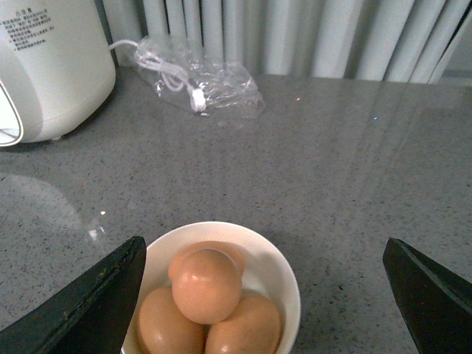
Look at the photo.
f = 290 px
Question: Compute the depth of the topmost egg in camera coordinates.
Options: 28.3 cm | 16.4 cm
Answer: 16.4 cm

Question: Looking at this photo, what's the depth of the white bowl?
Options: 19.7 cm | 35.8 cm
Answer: 19.7 cm

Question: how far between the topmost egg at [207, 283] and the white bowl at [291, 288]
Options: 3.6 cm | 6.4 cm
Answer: 6.4 cm

